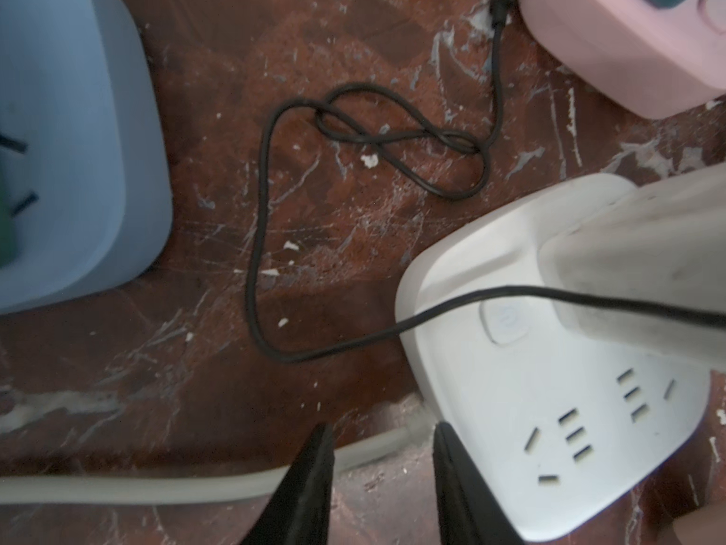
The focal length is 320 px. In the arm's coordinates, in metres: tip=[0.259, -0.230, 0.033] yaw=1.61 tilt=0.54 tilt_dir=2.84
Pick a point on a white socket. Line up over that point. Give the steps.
White socket: at (544, 420)
Spot straight below the gripper: (367, 408)
Offset right in the image ≈ 0.052 m
Offset up in the image ≈ 0.004 m
Image right, in the arm's axes = (cos(yaw), sin(yaw)) = (cos(1.61), sin(1.61)) = (-0.039, 0.999)
Image up, in the arm's axes = (-sin(yaw), cos(yaw)) = (-0.999, -0.039)
Move = offset right × image right + offset up × image up = 0.052 × (-0.039, 0.999) + 0.004 × (-0.999, -0.039) = (-0.006, 0.052) m
Target = tip + move = (0.259, -0.230) + (-0.006, 0.052) = (0.253, -0.178) m
Distance to move = √((-0.006)² + 0.052²) = 0.052 m
Already lined up (within 0.02 m)? 0.052 ≥ 0.02, so no
